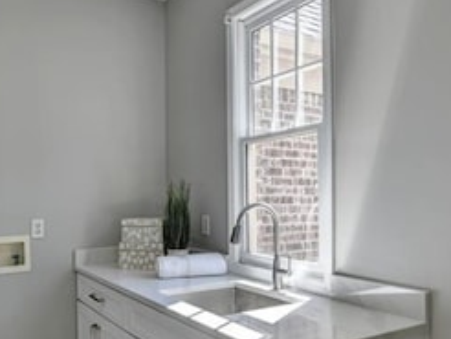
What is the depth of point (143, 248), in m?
2.996
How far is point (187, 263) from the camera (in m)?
2.662
